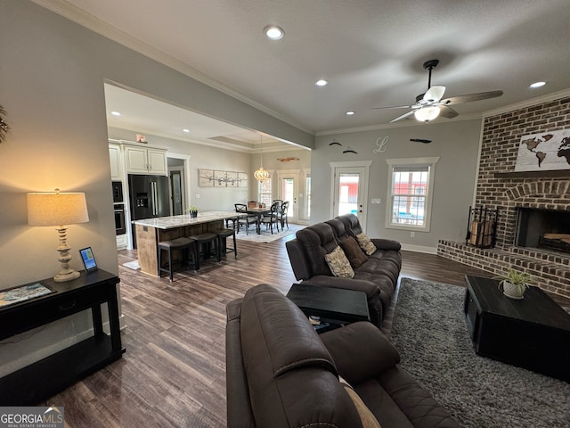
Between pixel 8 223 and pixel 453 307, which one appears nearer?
pixel 8 223

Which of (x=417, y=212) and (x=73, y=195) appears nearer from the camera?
(x=73, y=195)

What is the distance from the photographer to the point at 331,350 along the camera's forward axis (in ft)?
4.35

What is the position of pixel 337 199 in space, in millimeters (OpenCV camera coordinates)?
(1400, -395, 6391)

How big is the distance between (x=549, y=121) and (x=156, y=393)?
6.18m

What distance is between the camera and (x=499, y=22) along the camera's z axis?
6.88 ft

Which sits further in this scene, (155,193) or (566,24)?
(155,193)

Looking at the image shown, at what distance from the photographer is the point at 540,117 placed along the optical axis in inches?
153

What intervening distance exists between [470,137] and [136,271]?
22.4 ft

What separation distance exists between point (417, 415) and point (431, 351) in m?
1.32

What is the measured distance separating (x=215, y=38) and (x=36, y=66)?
147 cm

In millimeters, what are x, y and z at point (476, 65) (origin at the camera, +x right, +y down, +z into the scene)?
(2277, -1768, 2834)

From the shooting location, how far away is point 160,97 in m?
2.68

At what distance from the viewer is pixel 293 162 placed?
8.96m

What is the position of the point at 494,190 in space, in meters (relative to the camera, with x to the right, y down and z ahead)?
(4.02, -0.45, 4.56)

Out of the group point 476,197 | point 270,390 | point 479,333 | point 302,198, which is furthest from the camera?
point 302,198

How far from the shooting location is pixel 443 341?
2324 millimetres

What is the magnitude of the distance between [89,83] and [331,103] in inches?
134

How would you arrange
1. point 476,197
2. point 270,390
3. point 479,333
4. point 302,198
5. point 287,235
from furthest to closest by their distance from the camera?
point 302,198 > point 287,235 > point 476,197 > point 479,333 > point 270,390

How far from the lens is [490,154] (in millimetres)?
4582

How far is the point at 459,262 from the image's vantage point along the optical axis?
4.75m

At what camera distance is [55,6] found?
6.17 ft

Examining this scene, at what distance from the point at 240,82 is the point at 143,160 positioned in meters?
3.39
